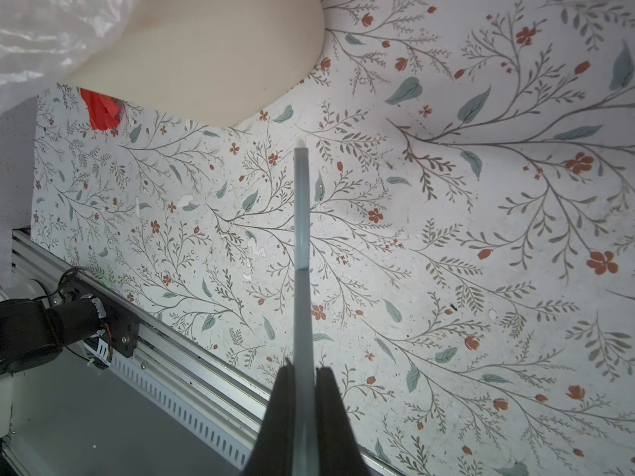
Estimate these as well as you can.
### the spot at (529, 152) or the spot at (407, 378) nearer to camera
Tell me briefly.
I'd say the spot at (529, 152).

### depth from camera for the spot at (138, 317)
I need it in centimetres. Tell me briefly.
I'd estimate 43.0 cm.

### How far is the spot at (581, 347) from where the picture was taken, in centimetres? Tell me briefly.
Close to 23.2 cm.

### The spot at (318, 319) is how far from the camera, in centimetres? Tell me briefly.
31.4 cm.

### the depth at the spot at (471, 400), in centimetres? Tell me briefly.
26.5 cm or so.

